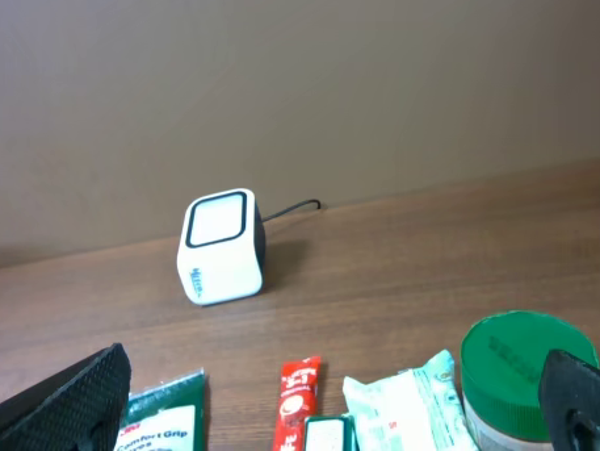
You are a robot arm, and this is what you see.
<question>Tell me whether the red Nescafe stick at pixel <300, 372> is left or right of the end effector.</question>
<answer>Pretty sure it's left.</answer>
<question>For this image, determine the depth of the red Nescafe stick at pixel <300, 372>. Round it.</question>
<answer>Roughly 34 cm.</answer>
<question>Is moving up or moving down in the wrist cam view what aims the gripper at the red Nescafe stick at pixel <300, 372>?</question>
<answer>Go down to aim at the red Nescafe stick at pixel <300, 372>.</answer>
